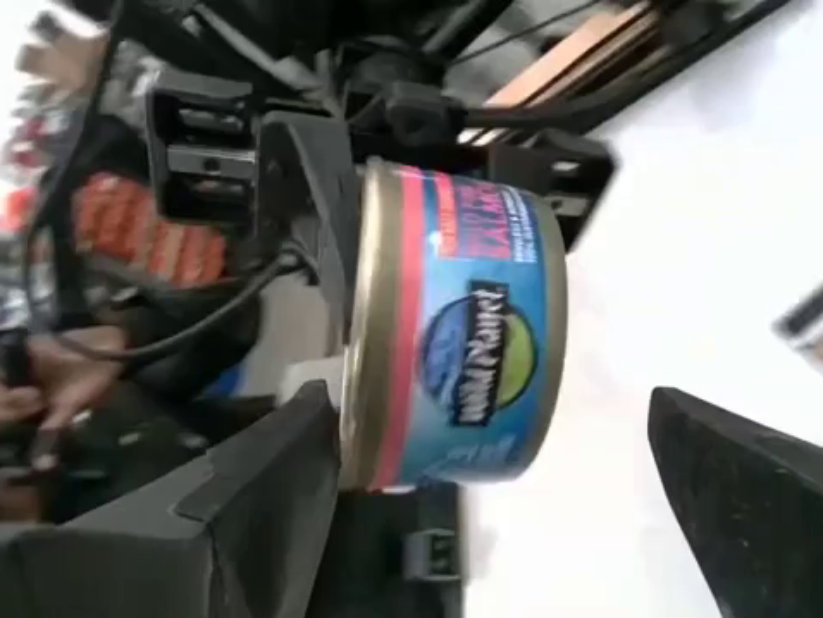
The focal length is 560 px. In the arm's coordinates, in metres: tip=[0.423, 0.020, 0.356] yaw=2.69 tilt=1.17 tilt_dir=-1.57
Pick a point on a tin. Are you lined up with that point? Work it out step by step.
Tin: pixel (450, 346)
Going straight down, the gripper lands at: (503, 407)
Offset right in the image ≈ -0.001 m
Offset up in the image ≈ 0.009 m
Image right, in the arm's axes = (cos(yaw), sin(yaw)) = (cos(2.69), sin(2.69)) = (-0.900, 0.436)
Image up, in the arm's axes = (-sin(yaw), cos(yaw)) = (-0.436, -0.900)
Move = offset right × image right + offset up × image up = -0.001 × (-0.900, 0.436) + 0.009 × (-0.436, -0.900) = (-0.003, -0.009) m
New position = tip + move = (0.423, 0.020) + (-0.003, -0.009) = (0.420, 0.011) m
Length of the move = √((-0.003)² + (-0.009)²) = 0.009 m
Lined up (within 0.02 m)? 0.009 < 0.02, so yes
